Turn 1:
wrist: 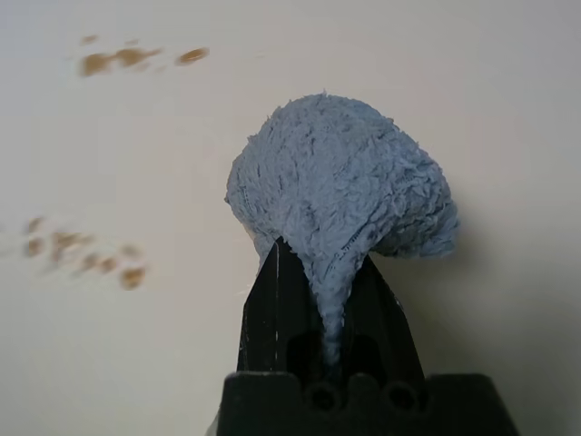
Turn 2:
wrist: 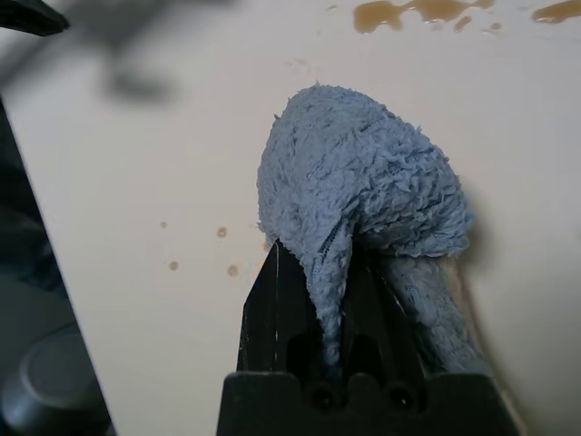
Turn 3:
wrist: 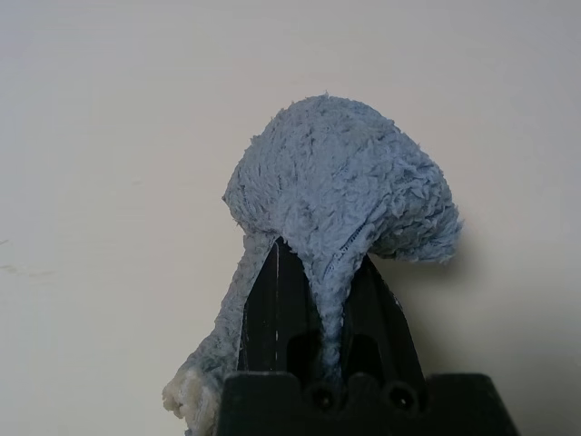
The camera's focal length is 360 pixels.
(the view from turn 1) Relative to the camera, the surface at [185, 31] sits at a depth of 24.5 centimetres.
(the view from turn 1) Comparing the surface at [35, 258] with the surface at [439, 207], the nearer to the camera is the surface at [439, 207].
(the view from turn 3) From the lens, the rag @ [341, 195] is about 9.2 centimetres away.
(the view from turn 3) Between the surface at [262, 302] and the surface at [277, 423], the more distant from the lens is the surface at [262, 302].
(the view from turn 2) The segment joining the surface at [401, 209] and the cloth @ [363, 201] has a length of 1.1 centimetres.
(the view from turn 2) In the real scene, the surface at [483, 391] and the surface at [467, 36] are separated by 13.9 centimetres, point to point.
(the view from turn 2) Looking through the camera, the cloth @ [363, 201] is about 8.8 centimetres away.
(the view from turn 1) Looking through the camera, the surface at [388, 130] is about 9.6 centimetres away.
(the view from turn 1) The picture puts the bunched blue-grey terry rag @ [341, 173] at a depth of 9.2 centimetres.
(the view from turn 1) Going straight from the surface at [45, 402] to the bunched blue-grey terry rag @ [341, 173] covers 19.3 centimetres.
